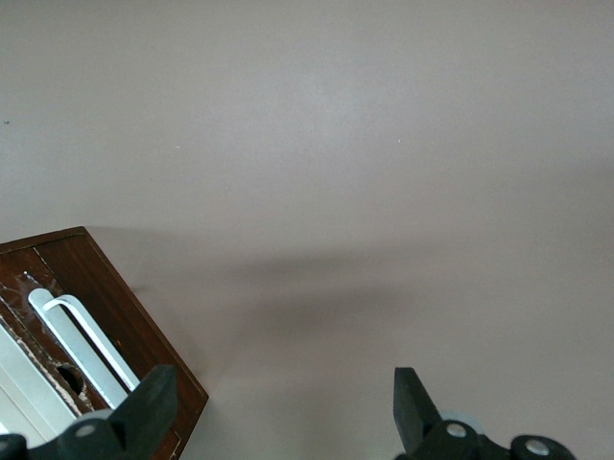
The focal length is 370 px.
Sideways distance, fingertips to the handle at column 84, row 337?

0.267 m to the left

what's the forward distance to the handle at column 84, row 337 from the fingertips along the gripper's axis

About 0.282 m

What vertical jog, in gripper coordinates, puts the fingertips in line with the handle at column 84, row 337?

0.124 m down

